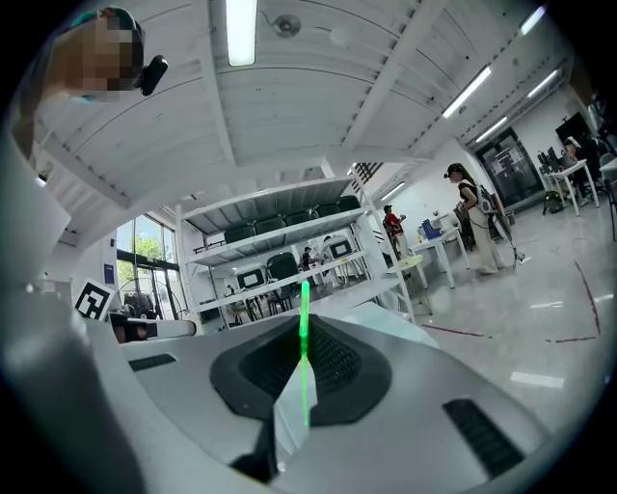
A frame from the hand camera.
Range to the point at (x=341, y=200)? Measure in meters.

1.6

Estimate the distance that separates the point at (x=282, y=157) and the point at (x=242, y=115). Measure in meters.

0.9

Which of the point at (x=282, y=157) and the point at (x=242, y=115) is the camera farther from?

point at (x=282, y=157)

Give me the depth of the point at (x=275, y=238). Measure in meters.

1.5

